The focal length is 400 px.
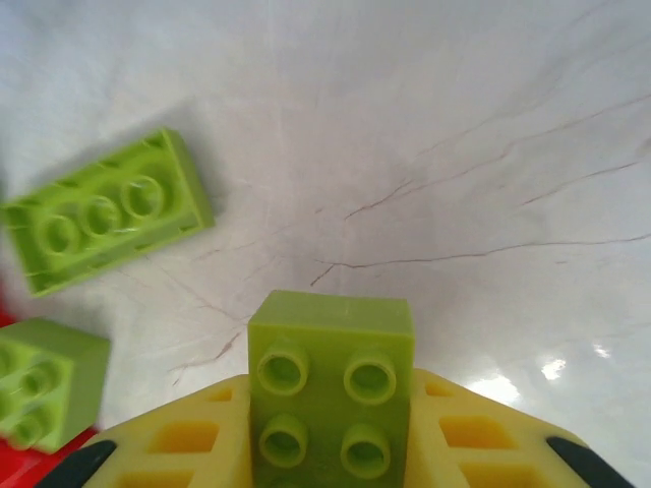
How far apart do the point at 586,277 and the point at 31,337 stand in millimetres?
172

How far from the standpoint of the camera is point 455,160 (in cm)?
11.7

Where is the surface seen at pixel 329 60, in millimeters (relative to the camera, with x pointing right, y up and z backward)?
(3, 55, -119)

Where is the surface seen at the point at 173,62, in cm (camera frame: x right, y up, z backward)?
(-4.7, 5.8, -12.6)

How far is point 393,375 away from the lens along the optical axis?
6.5 centimetres

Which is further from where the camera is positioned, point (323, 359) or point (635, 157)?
point (635, 157)

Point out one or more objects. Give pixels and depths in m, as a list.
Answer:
- lime green brick (331, 378): 0.069 m

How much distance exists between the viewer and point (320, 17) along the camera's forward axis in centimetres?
11.8

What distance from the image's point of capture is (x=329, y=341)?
0.222 ft

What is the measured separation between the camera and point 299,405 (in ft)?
0.230

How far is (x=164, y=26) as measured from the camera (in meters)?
0.126

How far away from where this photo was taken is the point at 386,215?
121 millimetres

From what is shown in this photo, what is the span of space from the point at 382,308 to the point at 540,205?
0.220 ft

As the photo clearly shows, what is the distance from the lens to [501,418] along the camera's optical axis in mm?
68

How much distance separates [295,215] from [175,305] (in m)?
0.051

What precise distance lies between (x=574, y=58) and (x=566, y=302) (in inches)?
2.71

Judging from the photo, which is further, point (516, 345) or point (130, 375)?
point (130, 375)

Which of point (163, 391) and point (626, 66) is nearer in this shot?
point (626, 66)
